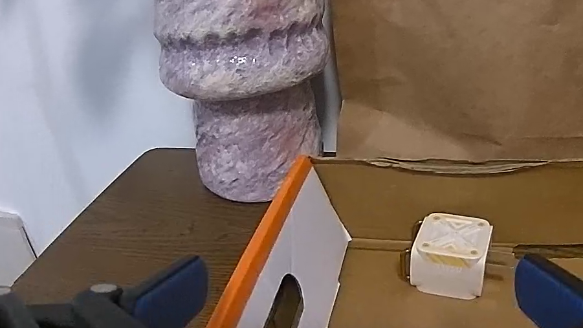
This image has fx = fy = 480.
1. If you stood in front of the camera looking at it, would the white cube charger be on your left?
yes
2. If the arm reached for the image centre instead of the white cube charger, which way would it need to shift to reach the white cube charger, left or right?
right
